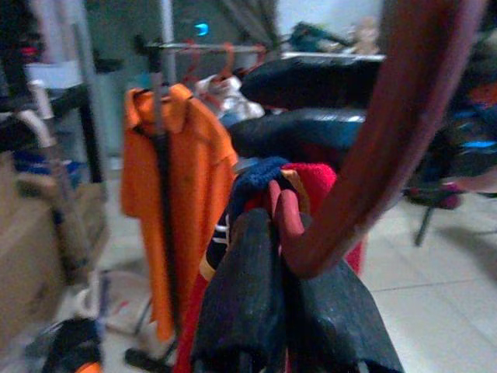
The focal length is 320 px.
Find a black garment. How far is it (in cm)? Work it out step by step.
Position in the image: (247, 267)
Edge pixels: (206, 290), (282, 290)
Span in the image = 282 - 206 = 76 px
True span ~ 1.6 cm
Depth = focal length * true span / span in the image = 320 * 1.6 / 76 = 6.7 cm
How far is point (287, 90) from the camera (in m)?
0.152
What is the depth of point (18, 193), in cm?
96.1
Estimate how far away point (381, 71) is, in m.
0.050
